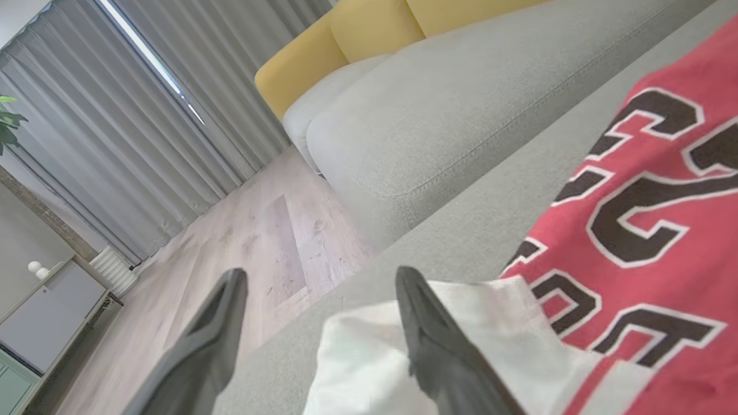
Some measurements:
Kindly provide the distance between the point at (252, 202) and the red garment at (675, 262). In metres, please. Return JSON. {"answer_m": 2.57}
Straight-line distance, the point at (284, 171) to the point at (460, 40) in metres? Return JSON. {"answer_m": 1.96}
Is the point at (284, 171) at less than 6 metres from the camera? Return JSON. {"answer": true}
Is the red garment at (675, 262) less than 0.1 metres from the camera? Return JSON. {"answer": false}
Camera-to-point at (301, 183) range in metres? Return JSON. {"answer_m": 2.21}
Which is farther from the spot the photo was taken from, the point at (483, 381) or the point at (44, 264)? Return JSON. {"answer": "point at (44, 264)"}
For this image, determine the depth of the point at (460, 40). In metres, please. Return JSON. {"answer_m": 0.93}
